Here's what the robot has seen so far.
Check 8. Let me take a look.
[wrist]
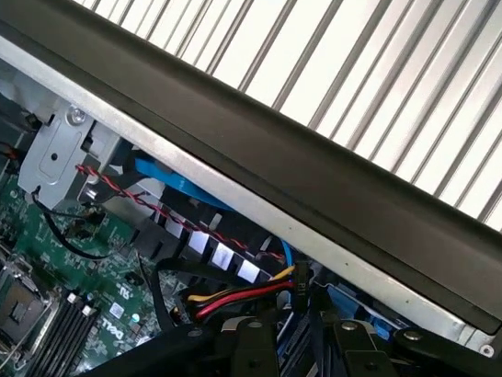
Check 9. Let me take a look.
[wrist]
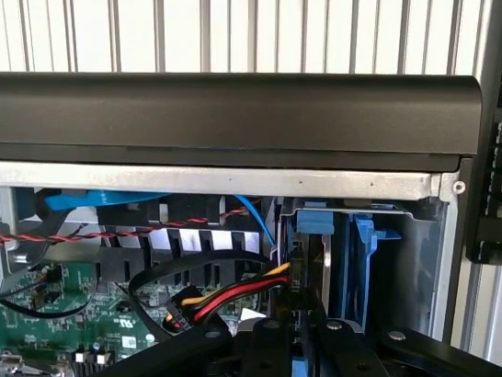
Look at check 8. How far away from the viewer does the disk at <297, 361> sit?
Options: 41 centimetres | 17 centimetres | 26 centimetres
17 centimetres
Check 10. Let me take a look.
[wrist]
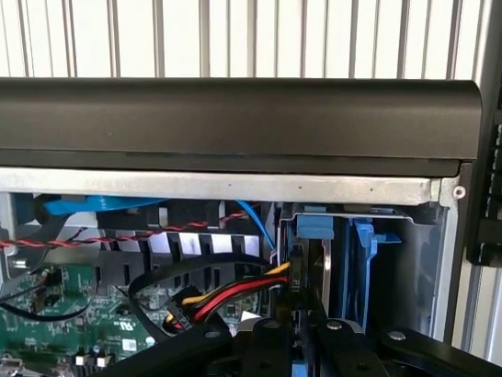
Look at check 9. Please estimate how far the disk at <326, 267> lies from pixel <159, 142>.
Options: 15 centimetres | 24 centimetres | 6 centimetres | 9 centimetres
9 centimetres
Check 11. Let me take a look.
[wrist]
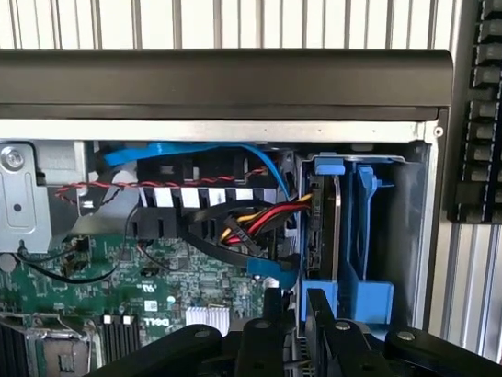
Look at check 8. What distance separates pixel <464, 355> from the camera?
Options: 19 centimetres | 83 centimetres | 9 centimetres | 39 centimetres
9 centimetres
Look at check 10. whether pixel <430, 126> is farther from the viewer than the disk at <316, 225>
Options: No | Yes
No
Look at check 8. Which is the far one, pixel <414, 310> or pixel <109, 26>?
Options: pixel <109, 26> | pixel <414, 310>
pixel <109, 26>
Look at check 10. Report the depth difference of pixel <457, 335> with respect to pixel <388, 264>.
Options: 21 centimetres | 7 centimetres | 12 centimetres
12 centimetres
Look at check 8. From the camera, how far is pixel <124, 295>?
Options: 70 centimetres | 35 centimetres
35 centimetres
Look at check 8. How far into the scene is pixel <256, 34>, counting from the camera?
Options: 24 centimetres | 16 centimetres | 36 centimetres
36 centimetres
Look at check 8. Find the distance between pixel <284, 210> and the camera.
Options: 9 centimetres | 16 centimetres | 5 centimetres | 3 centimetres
16 centimetres
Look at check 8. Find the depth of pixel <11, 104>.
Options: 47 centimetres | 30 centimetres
30 centimetres
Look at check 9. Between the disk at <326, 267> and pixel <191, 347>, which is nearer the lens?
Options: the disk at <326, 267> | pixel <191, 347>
pixel <191, 347>
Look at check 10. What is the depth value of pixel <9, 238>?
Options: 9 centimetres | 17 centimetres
17 centimetres
